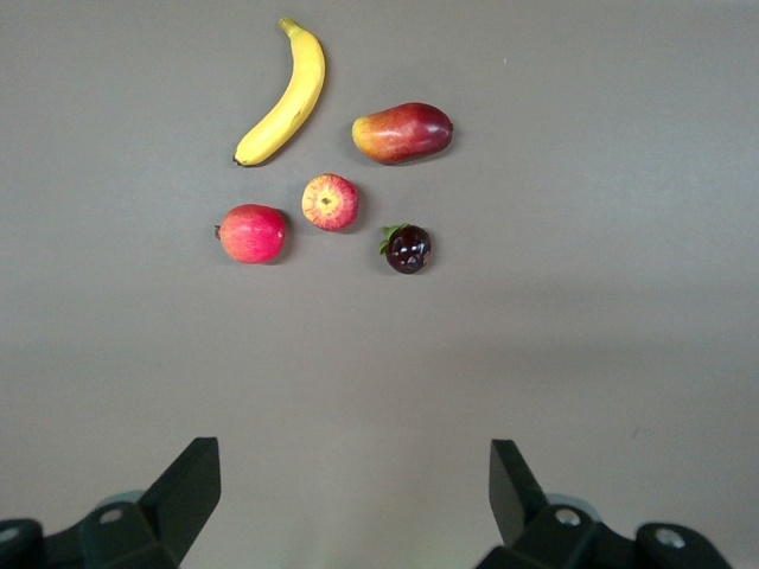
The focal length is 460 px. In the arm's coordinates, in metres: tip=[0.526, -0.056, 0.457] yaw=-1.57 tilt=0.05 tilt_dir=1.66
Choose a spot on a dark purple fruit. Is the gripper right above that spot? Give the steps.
Dark purple fruit: pixel (408, 247)
Going straight down, the gripper lands at: (393, 303)
Offset right in the image: about 0.021 m
Offset up in the image: about 0.077 m
Image right, in the arm's axes = (cos(yaw), sin(yaw)) = (cos(-1.57), sin(-1.57)) = (0.001, -1.000)
Image up, in the arm's axes = (-sin(yaw), cos(yaw)) = (1.000, 0.001)
Move = offset right * image right + offset up * image up = 0.021 * (0.001, -1.000) + 0.077 * (1.000, 0.001) = (0.077, -0.021) m
New position = tip + move = (0.526, -0.056) + (0.077, -0.021) = (0.603, -0.077) m
Length of the move = sqrt(0.077^2 + (-0.021)^2) = 0.080 m
Lined up (within 0.02 m)? 0.080 >= 0.02, so no
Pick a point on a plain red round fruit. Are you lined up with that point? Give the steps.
Plain red round fruit: pixel (252, 232)
Going straight down, the gripper lands at: (393, 303)
Offset right in the image: about -0.168 m
Offset up in the image: about 0.097 m
Image right, in the arm's axes = (cos(yaw), sin(yaw)) = (cos(-1.57), sin(-1.57)) = (0.001, -1.000)
Image up, in the arm's axes = (-sin(yaw), cos(yaw)) = (1.000, 0.001)
Move = offset right * image right + offset up * image up = -0.168 * (0.001, -1.000) + 0.097 * (1.000, 0.001) = (0.097, 0.168) m
New position = tip + move = (0.526, -0.056) + (0.097, 0.168) = (0.623, 0.112) m
Length of the move = sqrt(0.097^2 + 0.168^2) = 0.194 m
Lined up (within 0.02 m)? 0.194 >= 0.02, so no
